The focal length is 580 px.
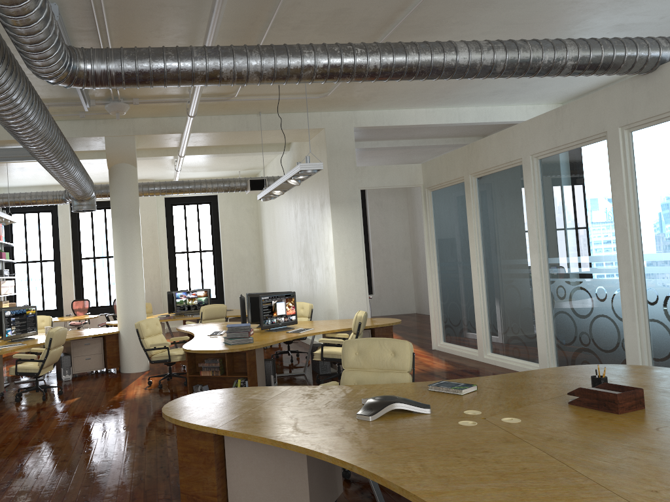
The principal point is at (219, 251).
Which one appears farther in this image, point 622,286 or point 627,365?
point 622,286

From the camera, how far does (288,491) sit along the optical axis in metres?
3.63

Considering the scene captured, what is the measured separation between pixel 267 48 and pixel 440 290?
6803 mm

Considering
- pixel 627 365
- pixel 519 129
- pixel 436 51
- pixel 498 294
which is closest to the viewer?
pixel 627 365

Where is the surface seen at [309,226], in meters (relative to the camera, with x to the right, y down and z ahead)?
(1.85, -0.50, 11.85)

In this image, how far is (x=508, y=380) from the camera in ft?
14.2

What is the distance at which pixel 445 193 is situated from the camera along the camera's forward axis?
10014mm

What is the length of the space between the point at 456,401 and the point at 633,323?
12.1 ft

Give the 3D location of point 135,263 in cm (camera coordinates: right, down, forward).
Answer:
(-149, 21, 1030)

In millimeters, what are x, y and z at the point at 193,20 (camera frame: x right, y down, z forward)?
(-281, -2517, 6332)

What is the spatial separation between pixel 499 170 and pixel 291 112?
364 cm

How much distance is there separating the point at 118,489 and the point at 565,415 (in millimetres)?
3226

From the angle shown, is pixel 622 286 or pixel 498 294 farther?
pixel 498 294

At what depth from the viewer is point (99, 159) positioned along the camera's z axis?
41.5 feet

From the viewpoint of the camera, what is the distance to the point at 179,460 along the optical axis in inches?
153

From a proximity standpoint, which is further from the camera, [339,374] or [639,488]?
[339,374]

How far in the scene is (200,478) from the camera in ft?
12.5

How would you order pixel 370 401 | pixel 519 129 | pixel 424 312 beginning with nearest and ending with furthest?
pixel 370 401, pixel 519 129, pixel 424 312

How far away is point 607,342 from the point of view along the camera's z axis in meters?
6.64

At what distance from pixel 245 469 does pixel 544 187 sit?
596 cm

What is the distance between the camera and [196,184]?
1299 cm

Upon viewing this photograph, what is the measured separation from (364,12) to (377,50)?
4.63 feet

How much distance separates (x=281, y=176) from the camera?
1332 cm
